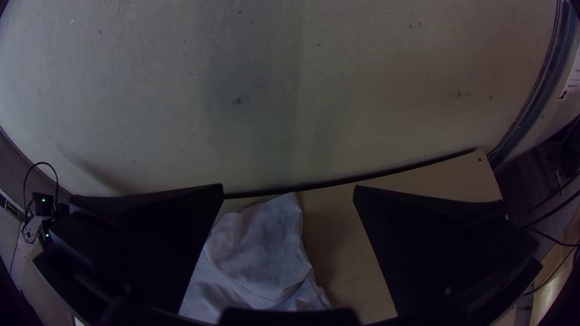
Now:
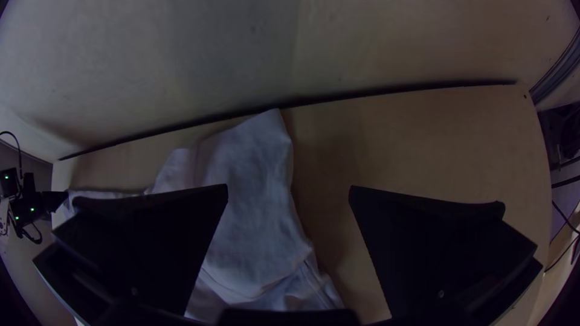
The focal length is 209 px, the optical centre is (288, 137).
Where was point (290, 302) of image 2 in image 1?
[299, 304]
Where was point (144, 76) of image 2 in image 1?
[212, 167]
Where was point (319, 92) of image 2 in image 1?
[319, 181]
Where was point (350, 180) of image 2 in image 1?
[336, 232]
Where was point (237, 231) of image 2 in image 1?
[267, 262]
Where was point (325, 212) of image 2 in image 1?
[321, 250]
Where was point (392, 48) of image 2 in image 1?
[360, 157]
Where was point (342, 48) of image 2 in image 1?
[331, 161]
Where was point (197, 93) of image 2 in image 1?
[244, 180]
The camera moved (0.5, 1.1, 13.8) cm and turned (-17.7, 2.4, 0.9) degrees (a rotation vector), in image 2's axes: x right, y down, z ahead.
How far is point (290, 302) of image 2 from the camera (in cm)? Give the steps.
Same point in image 1: (299, 304)
Lens distortion: too large to triangulate
Depth ≈ 13.6 cm
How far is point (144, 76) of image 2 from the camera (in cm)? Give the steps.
Same point in image 1: (212, 167)
Lens distortion: too large to triangulate
Depth ≈ 14.8 cm
